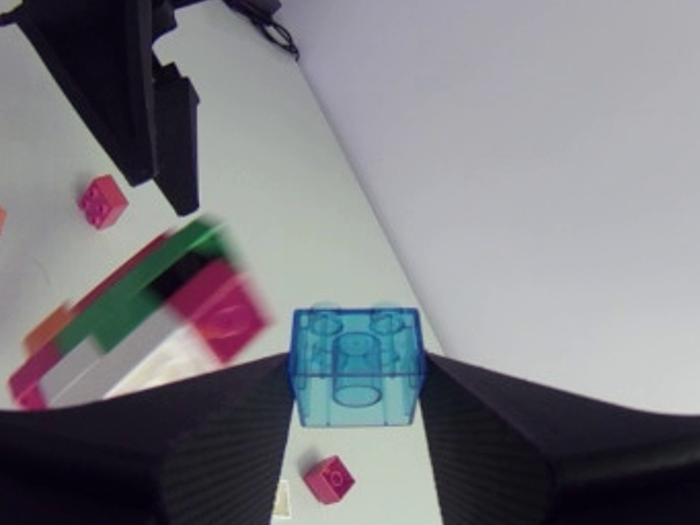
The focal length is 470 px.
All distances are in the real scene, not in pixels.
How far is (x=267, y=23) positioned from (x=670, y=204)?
815 mm

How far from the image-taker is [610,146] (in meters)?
0.574

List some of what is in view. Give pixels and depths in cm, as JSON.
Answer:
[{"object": "translucent blue brick", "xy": [356, 357], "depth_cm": 10.3}]

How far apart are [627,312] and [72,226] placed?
2.138 ft

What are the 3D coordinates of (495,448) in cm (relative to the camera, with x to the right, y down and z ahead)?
(2.0, 2.6, 5.9)

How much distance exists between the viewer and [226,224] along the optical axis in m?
0.478

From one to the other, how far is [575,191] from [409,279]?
30.3cm

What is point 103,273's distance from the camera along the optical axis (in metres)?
0.328

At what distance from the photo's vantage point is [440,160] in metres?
0.739

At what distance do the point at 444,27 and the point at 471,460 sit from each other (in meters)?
0.814

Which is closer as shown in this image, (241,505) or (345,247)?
(241,505)

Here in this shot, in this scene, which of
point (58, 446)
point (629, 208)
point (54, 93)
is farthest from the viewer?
point (629, 208)

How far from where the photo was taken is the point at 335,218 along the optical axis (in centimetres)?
67.5

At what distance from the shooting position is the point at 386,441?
1.593ft

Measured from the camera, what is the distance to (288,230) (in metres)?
0.564

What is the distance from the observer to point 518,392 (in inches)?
2.73

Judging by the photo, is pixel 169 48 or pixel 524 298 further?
pixel 524 298

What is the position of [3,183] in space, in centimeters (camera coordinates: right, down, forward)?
(-26.8, -5.7, 28.3)
